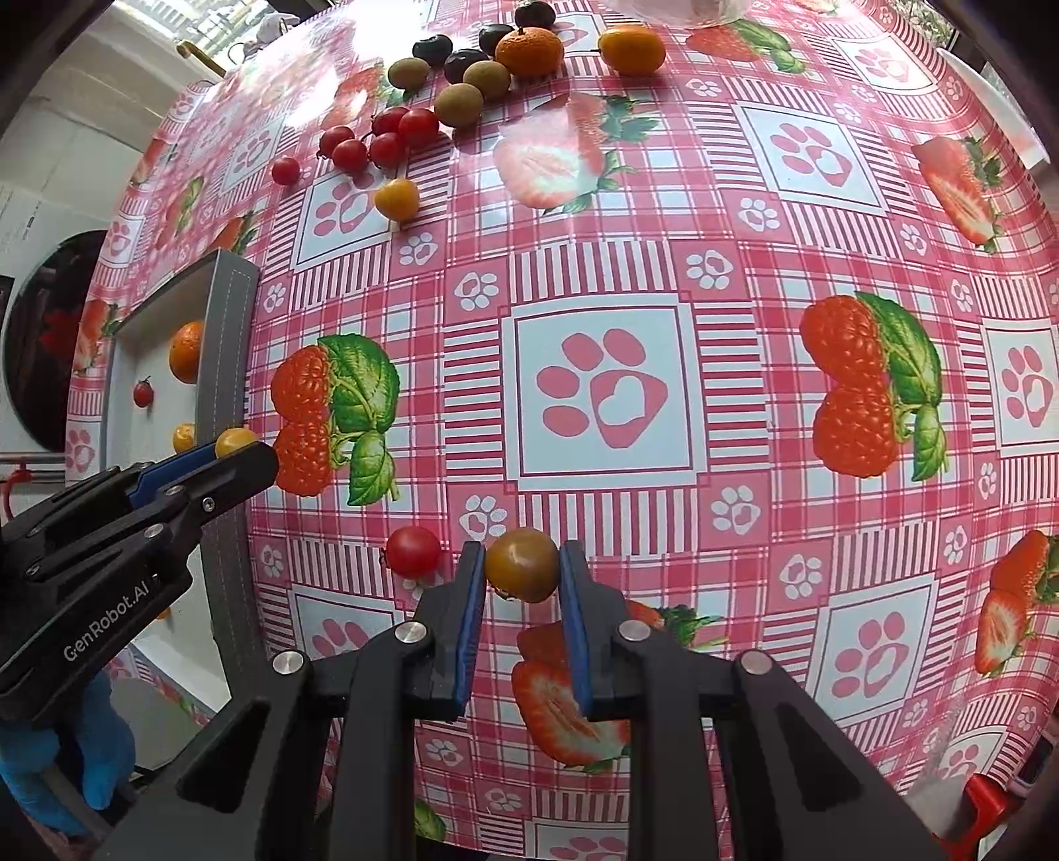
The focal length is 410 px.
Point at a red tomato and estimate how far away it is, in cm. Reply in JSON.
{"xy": [414, 548], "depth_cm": 14.8}
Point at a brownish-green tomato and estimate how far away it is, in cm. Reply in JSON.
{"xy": [523, 557], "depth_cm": 10.9}
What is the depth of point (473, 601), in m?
0.09
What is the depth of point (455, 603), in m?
0.09
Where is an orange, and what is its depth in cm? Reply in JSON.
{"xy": [185, 348], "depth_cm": 17.2}
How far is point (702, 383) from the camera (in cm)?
13.9
